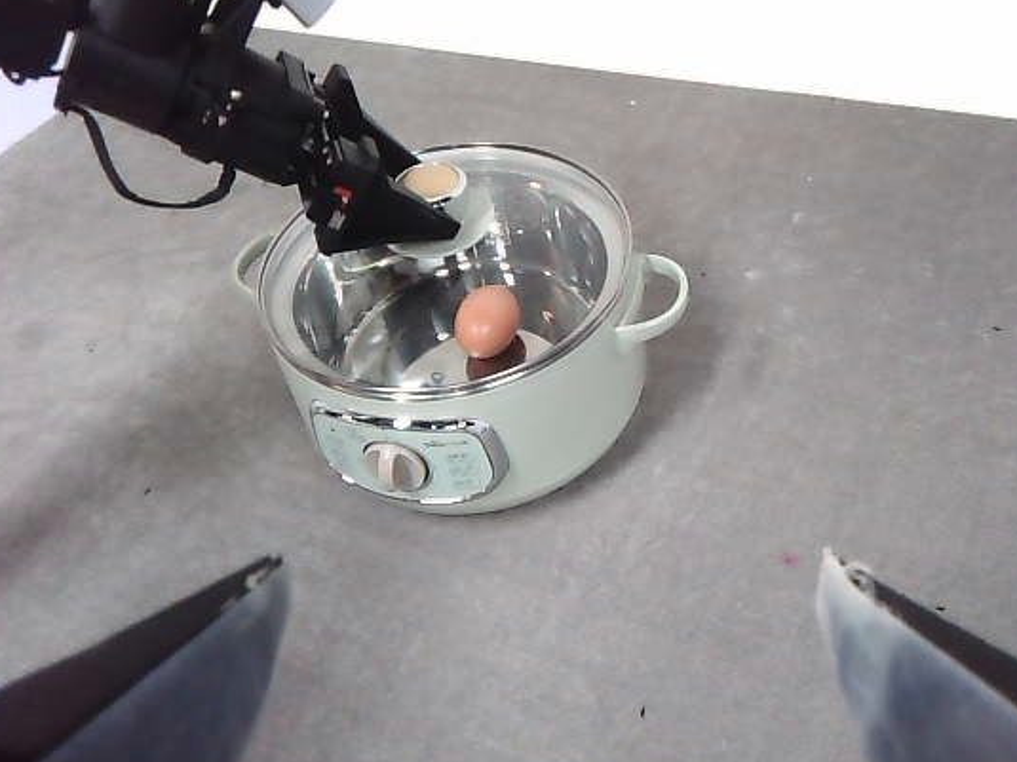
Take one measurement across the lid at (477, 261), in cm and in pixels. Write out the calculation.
Actual span ≈ 23.5 cm
Edge pixels: (279, 351), (617, 198)
Apparent span = √((617 - 279)² + (351 - 198)²) = 371 px
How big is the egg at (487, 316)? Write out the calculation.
Actual span ≈ 5.0 cm
Edge pixels: (487, 285), (487, 358)
Apparent span = 358 - 285 = 73 px
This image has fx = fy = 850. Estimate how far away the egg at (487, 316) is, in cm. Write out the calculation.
Distance from the camera = focal length × actual span / apparent span = 850 × 5.0 / 73 = 58.2 cm
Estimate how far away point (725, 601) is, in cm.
52.1
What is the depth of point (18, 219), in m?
0.856
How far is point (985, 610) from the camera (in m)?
0.498
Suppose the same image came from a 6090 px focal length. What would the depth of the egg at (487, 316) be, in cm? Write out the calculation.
Distance from the camera = focal length × actual span / apparent span = 6090 × 5.0 / 73 = 417.1 cm
